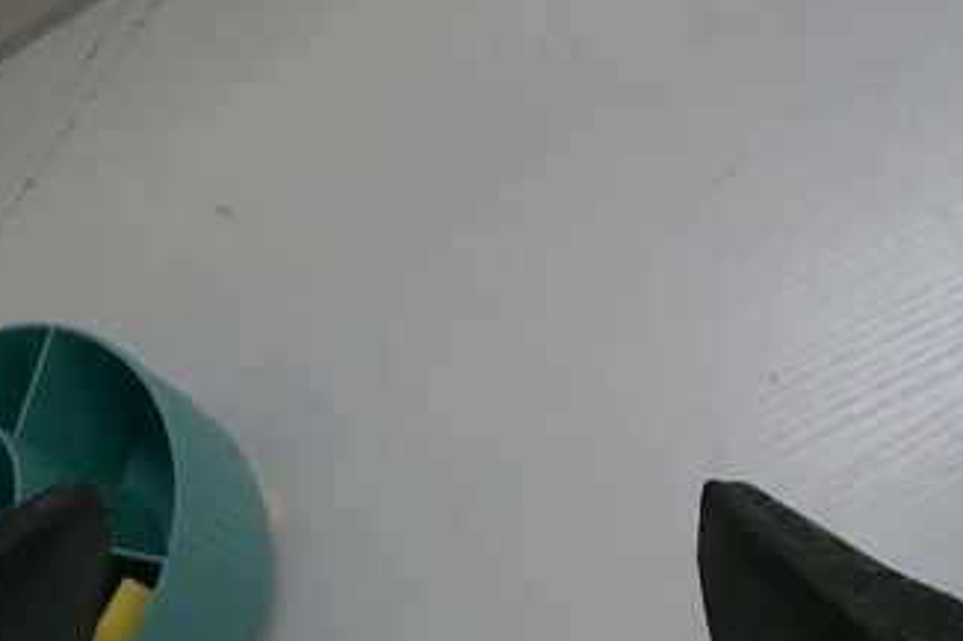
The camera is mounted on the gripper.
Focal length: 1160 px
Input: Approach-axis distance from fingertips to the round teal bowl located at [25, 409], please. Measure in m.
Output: 0.164
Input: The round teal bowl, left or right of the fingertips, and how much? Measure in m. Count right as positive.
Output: -0.137
